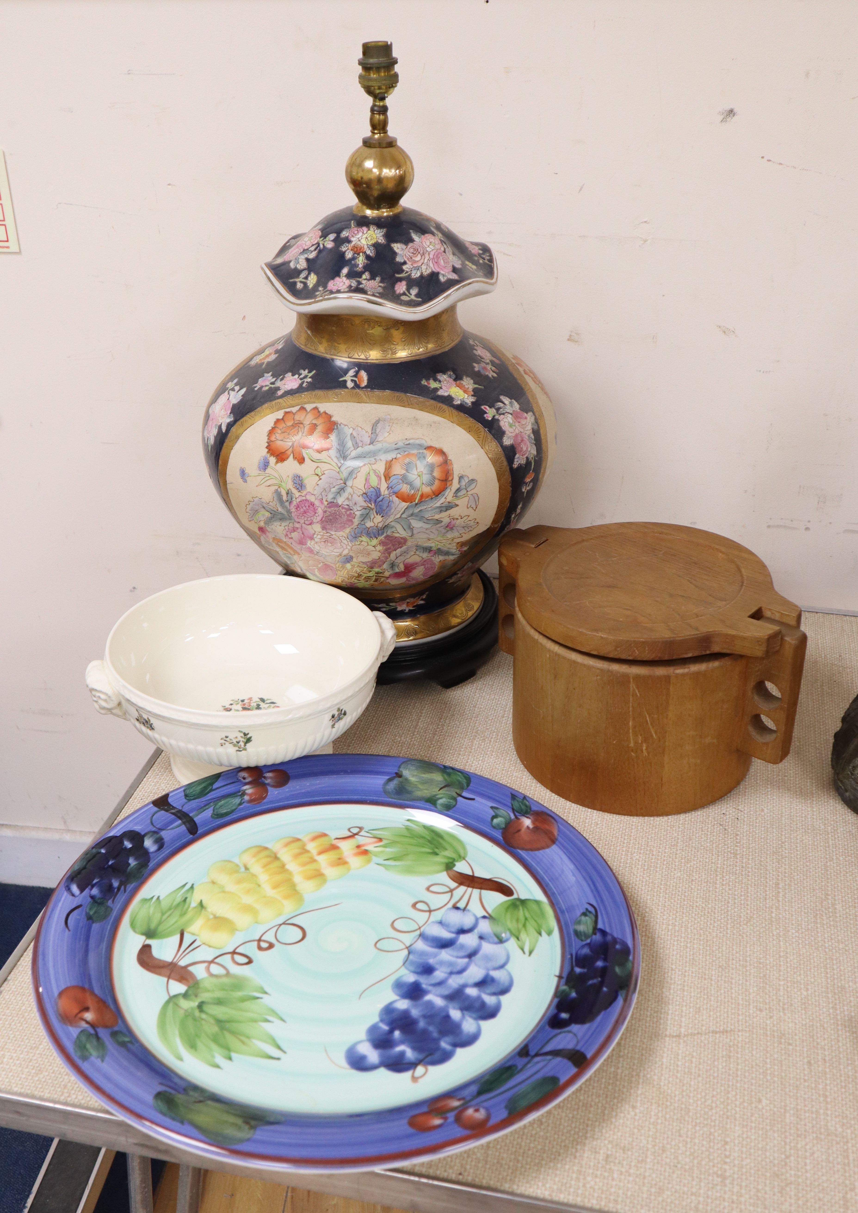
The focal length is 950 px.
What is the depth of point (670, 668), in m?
0.655
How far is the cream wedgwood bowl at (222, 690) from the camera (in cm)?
72.8
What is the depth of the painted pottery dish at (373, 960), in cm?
54.2
